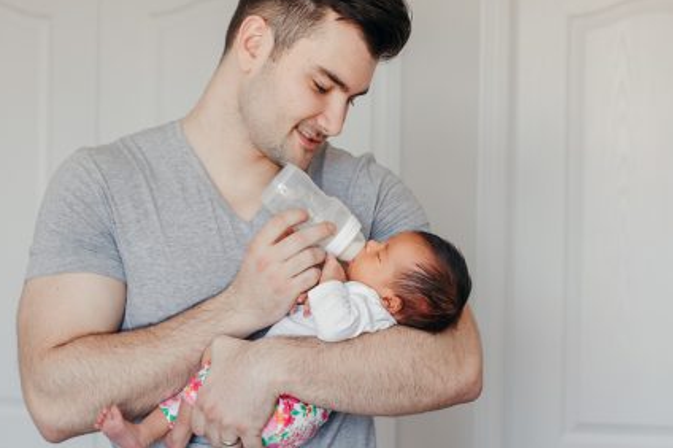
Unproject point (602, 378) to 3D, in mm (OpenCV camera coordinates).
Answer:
(714, 416, 2492)

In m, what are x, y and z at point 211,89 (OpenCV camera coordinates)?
(-0.19, -0.21, 1.41)

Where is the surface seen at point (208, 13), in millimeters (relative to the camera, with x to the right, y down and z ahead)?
(-353, -581, 2539)

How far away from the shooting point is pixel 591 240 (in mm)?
2475

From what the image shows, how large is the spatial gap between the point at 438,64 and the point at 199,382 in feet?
4.68

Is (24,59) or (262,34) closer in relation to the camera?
(262,34)

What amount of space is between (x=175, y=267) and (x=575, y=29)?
1561 millimetres

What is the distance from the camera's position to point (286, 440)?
125 centimetres

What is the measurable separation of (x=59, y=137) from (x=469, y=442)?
141 centimetres

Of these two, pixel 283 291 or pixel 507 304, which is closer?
pixel 283 291

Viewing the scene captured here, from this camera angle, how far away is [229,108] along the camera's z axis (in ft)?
4.55

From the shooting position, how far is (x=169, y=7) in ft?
8.35

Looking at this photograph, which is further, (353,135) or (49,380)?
(353,135)

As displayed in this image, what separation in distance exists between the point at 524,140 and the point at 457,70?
26cm

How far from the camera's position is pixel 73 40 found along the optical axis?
8.49ft

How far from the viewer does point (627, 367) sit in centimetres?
248

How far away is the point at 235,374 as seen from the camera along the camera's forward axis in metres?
1.20

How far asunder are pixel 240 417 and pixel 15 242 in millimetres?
1666

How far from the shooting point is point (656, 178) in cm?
245

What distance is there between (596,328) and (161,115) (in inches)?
51.9

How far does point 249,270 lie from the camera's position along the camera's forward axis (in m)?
1.22
